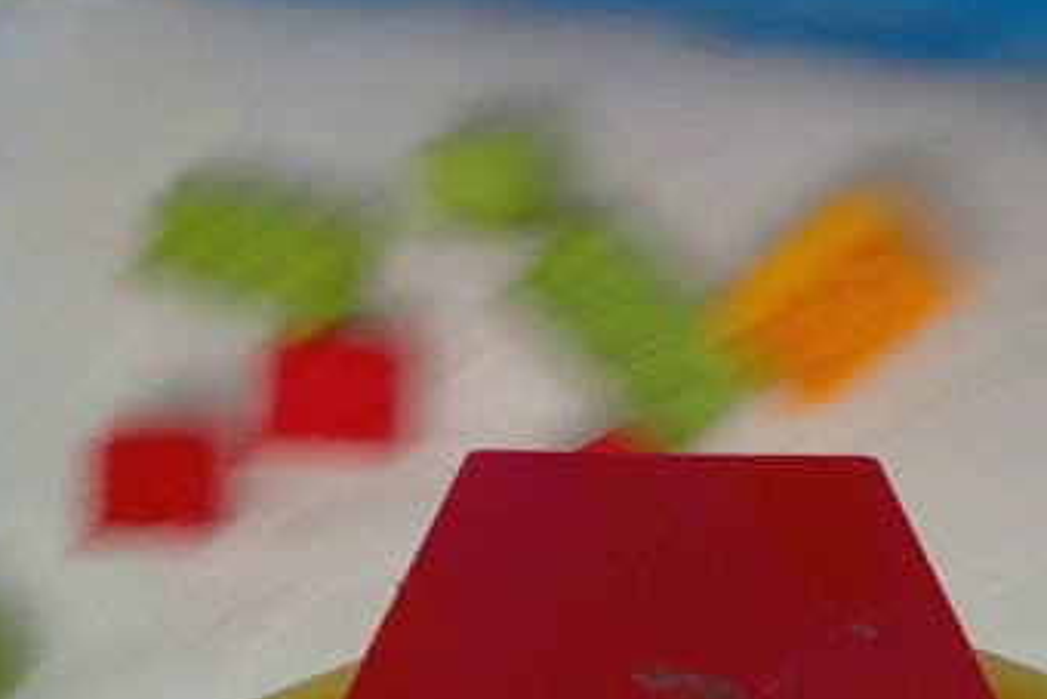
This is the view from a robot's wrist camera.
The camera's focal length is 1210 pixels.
Operator: What's the actual width across the orange lego at column 857, row 278?
1. 7 cm
2. 33 cm
3. 16 cm
4. 4 cm
Robot: 4
Operator: What's the end-to-end length of the orange lego at column 857, row 278?
1. 5 cm
2. 9 cm
3. 3 cm
Robot: 1
Operator: I'd like the distance from the camera to the orange lego at column 857, row 278.
1. 15 cm
2. 27 cm
Robot: 2
